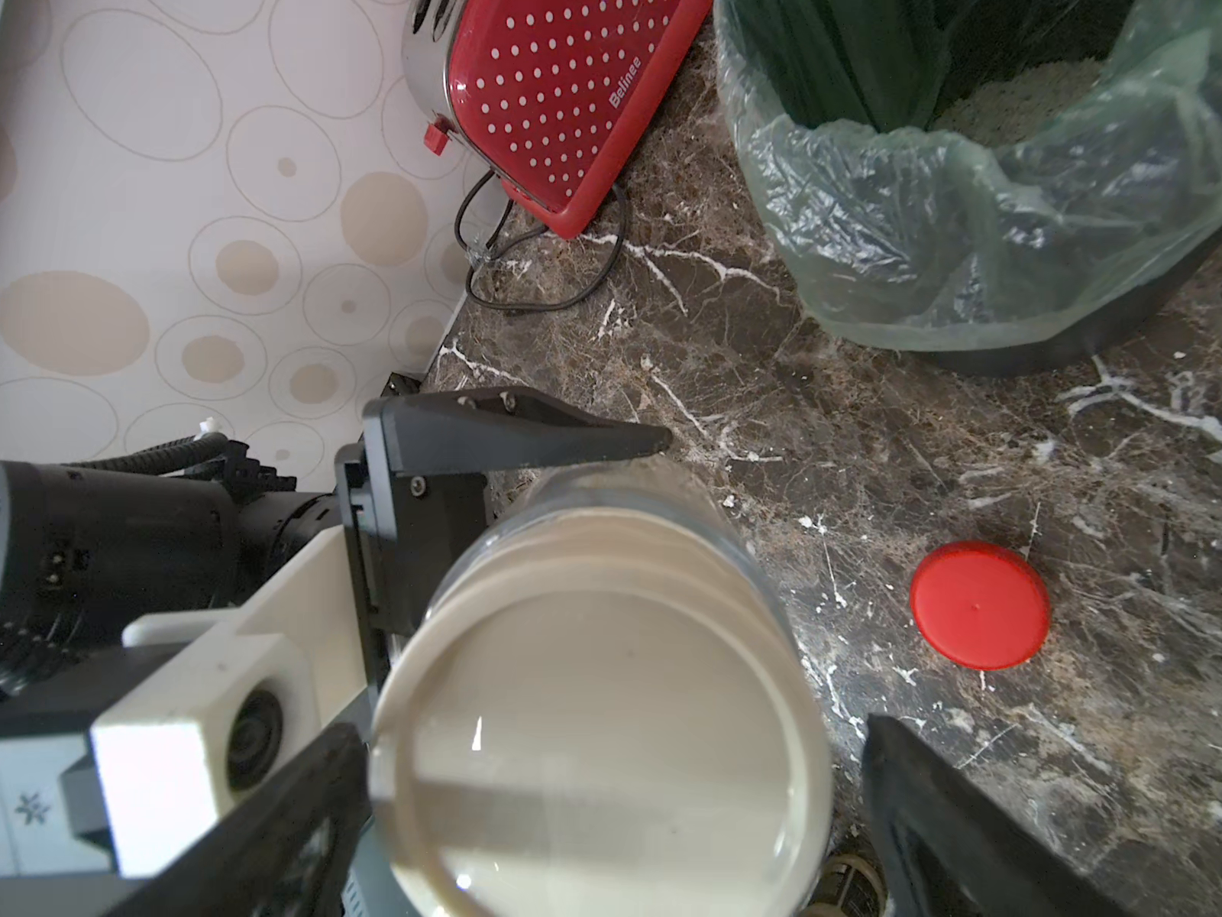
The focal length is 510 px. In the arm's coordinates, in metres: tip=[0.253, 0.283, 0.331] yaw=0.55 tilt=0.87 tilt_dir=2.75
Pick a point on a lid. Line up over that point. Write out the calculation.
Lid: pixel (978, 597)
Where the gripper would land: (615, 748)
Offset right in the image ≈ 0.057 m
Offset up in the image ≈ 0.017 m
Image right, in the arm's axes = (cos(yaw), sin(yaw)) = (cos(0.55), sin(0.55)) = (0.853, 0.523)
Image up, in the arm's axes = (-sin(yaw), cos(yaw)) = (-0.523, 0.853)
Move = offset right × image right + offset up × image up = 0.057 × (0.853, 0.523) + 0.017 × (-0.523, 0.853) = (0.040, 0.044) m
Target = tip + move = (0.253, 0.283) + (0.040, 0.044) = (0.293, 0.327) m
Distance to move = √(0.040² + 0.044²) = 0.059 m
Lined up before moving (within 0.02 m)? 0.059 ≥ 0.02, so no
